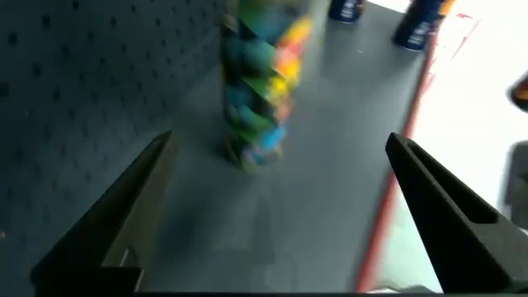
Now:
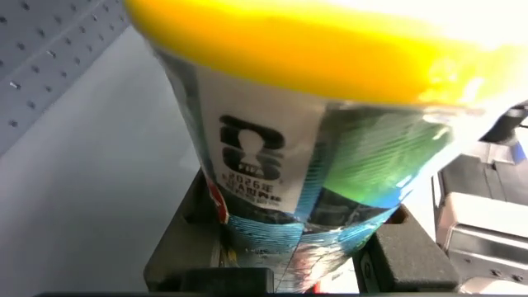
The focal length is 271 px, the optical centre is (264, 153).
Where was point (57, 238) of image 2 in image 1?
[196, 173]
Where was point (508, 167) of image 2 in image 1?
out of view
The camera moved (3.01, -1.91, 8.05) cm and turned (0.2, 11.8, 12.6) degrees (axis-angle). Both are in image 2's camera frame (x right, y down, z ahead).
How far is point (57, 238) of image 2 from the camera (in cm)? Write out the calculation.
Same point in image 1: (196, 173)
Lens distortion: small
Corrected for the turn = (196, 173) rotated by (-0.2, -11.8, -12.6) degrees = (140, 197)
Shift in x = 140 - 57 = 83 px
Pixels from centre = 140 - 264 = -124 px
Depth = (focal length × move right - pixels from centre × move ahead) / shift = (271 × 3.01 - (-124) × 8.05) / 83 = (815.71 - (-998.2)) / 83 = 1813.91 / 83 = 21.9 cm
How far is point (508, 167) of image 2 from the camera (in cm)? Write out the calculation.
Same point in image 1: out of view, so can't triangulate
Depth ≈ 43.5 cm
